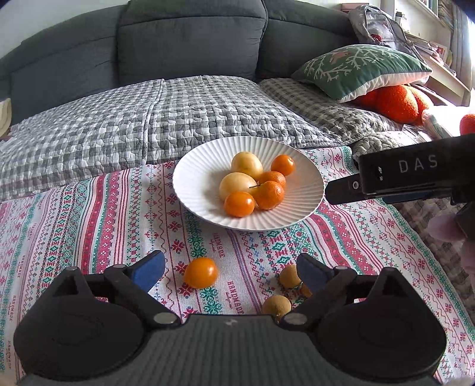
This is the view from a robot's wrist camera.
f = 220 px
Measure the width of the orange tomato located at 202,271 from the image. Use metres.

0.033 metres

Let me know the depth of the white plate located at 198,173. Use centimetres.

32.3 centimetres

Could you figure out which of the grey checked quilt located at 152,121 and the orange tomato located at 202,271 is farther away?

the grey checked quilt

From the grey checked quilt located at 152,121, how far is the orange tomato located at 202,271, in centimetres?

31.3 centimetres

